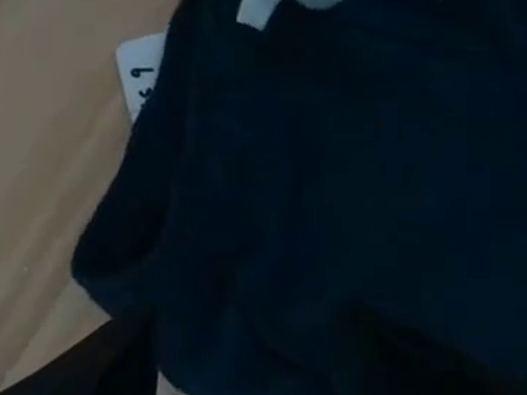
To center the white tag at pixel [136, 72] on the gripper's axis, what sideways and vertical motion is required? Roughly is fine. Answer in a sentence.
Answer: It's 4cm to the left and 6cm up.
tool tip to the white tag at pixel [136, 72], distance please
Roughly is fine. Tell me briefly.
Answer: 12cm away.
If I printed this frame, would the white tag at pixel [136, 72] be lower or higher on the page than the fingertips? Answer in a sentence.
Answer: The white tag at pixel [136, 72] is higher in the frame.
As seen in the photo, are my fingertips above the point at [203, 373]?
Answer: Yes.
